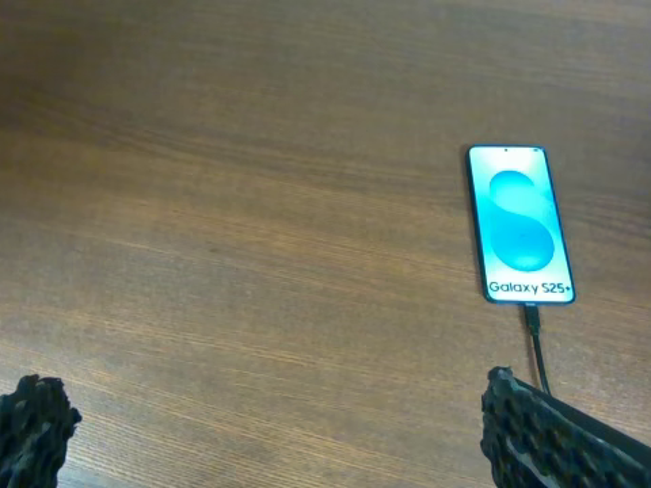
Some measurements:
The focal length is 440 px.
(1) Looking down the gripper's axis, how far ahead of the tips is the phone at (518,228)? [millimeters]
Solution: 296 mm
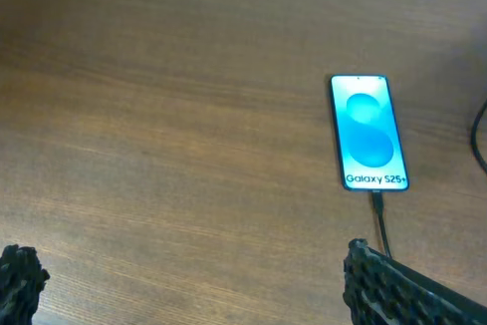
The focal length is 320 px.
(2) Looking down the gripper's axis, how far ahead of the tips is the phone at (366,133)? [millimeters]
Solution: 301 mm
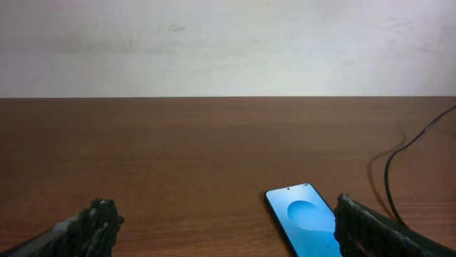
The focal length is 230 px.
(3) Looking down the gripper's axis, how far ahead of the tips is the phone at (303,213)? [millimeters]
Solution: 149 mm
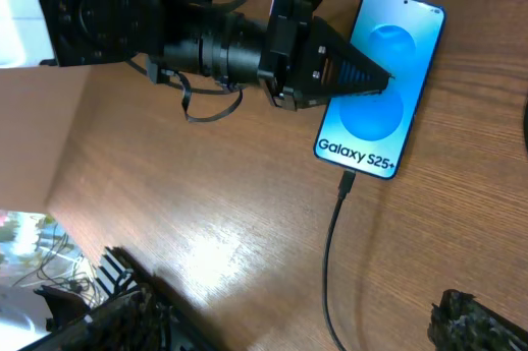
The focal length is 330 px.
(4) Looking down the gripper's axis, how far ahead of the tips is the phone at (367,123)? [millimeters]
Solution: 225 mm
